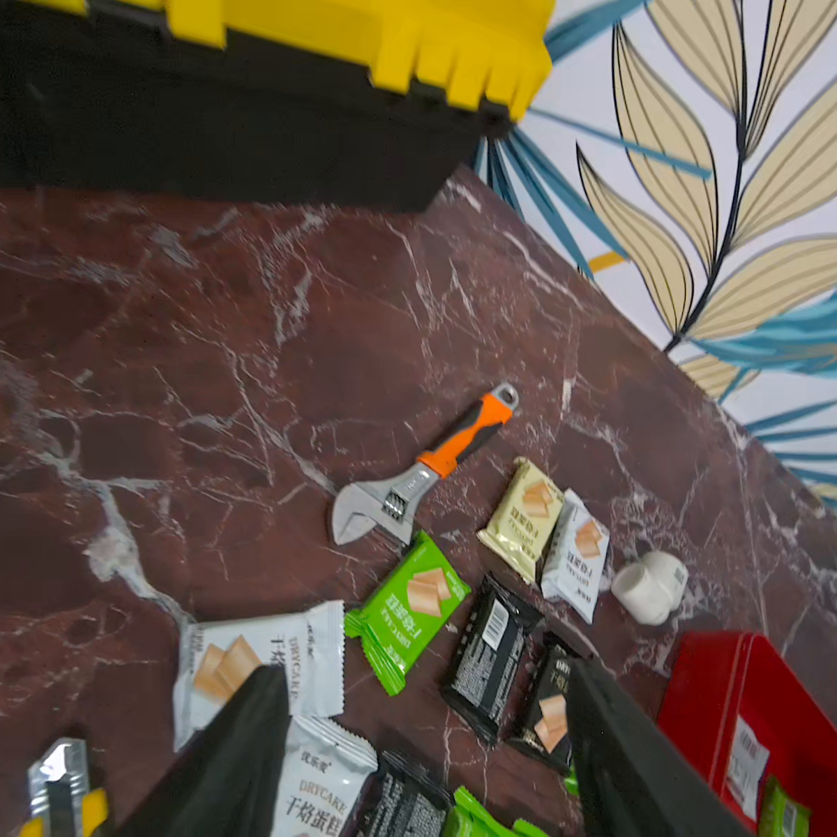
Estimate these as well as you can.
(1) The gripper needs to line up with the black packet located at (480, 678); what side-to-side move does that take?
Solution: Right: 3.5 centimetres
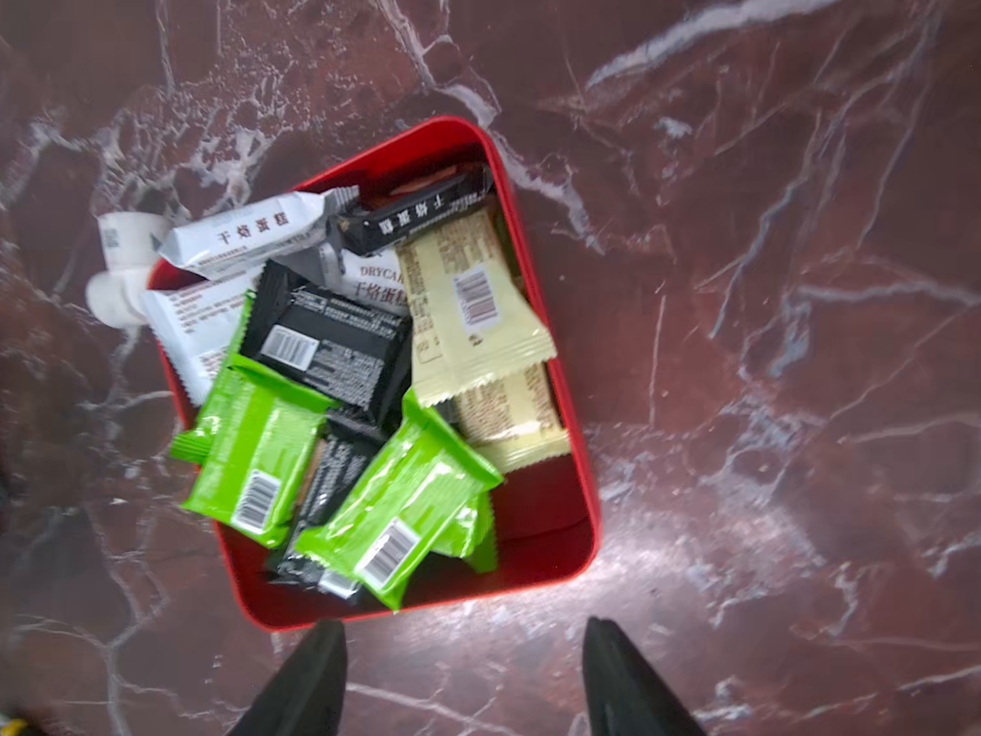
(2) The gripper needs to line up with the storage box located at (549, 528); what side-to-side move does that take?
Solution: Right: 4.5 centimetres
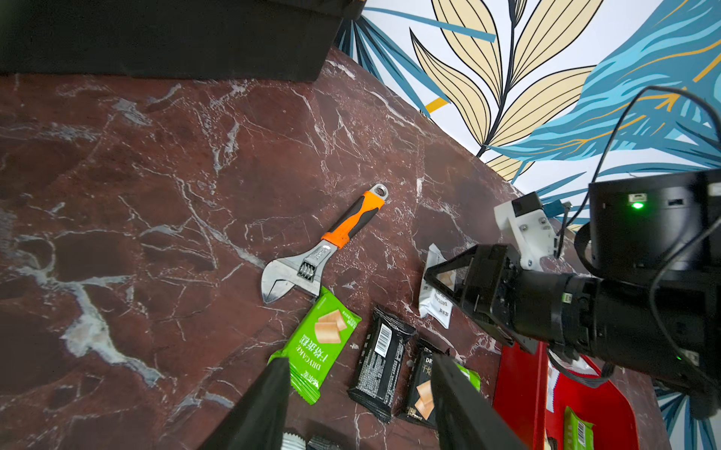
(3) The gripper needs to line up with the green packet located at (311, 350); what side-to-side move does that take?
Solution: Left: 4.2 centimetres
